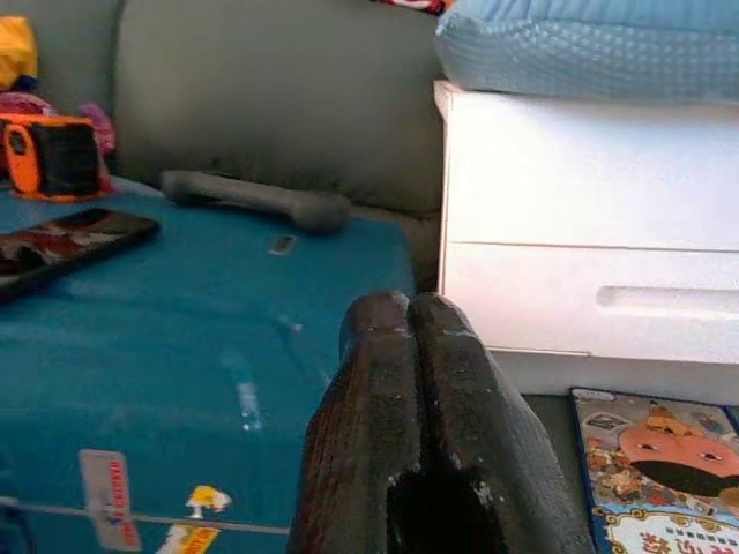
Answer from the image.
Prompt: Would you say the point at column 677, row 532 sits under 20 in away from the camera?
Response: Yes

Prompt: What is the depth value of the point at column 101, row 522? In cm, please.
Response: 26 cm

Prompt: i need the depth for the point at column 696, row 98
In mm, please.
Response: 288 mm

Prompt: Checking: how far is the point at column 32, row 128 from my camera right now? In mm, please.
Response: 462 mm

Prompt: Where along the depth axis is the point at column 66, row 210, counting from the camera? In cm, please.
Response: 46 cm

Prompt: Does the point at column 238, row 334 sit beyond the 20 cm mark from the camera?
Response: Yes

